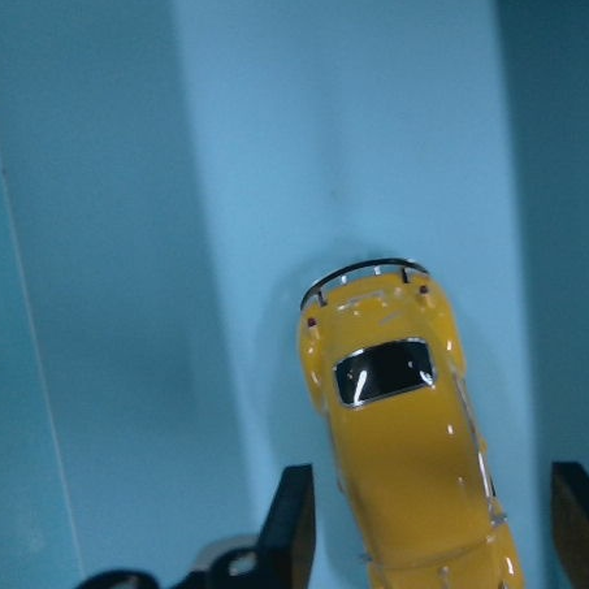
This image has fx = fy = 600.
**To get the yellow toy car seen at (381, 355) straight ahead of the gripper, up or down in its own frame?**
Up.

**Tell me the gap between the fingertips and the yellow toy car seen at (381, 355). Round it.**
0.04 meters.

